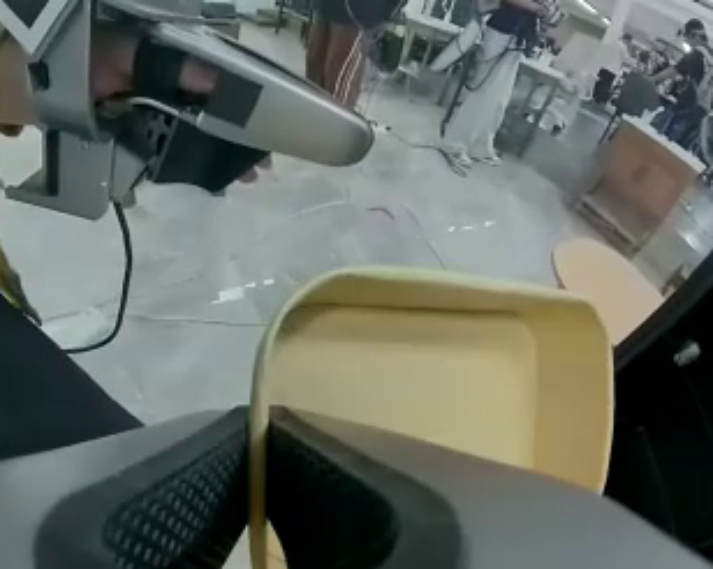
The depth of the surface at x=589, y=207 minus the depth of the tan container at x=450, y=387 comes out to 84.2 inches.
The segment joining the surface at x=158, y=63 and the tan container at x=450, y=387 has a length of 7.5 inches.
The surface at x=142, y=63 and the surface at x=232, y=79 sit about 1.4 inches from each other.
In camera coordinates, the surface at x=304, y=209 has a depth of 56.6 inches.
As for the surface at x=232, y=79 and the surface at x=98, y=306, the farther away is the surface at x=98, y=306.
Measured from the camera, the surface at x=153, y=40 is 3.7 inches away.
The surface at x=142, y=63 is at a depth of 3.9 inches.
